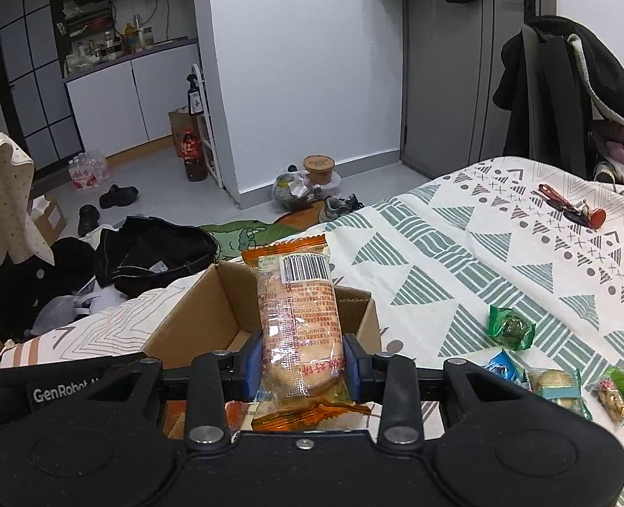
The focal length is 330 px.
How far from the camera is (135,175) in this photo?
188.3 cm

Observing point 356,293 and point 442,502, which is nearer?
point 442,502

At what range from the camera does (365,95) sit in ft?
4.772

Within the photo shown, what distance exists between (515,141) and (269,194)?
1034 mm

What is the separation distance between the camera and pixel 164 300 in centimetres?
38.7

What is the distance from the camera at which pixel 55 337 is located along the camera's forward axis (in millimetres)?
337

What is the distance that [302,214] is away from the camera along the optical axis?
1364 mm

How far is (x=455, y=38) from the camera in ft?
3.681

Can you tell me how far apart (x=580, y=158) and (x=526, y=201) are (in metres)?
0.238

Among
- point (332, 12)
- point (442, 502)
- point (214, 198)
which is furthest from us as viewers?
point (214, 198)

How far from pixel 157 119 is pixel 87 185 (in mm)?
705

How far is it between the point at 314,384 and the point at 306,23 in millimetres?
1408

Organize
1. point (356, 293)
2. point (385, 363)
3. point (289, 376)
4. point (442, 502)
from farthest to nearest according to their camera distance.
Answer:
point (356, 293) > point (289, 376) > point (385, 363) > point (442, 502)

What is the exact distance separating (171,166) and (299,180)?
1027 mm

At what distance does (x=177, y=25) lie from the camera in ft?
6.946

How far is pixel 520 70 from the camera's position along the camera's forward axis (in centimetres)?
68.3

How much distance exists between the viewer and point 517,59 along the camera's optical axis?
692mm

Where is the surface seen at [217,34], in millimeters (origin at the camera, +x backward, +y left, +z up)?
(-999, 345, 811)

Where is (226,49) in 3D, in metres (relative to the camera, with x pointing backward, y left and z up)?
(-1.051, 0.316, 0.767)

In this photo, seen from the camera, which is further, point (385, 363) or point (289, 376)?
point (289, 376)

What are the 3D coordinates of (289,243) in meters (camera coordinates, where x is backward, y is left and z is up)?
(-0.169, 0.011, 0.005)

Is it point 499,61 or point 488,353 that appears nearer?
point 488,353

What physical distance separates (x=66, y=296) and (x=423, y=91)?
1766 mm
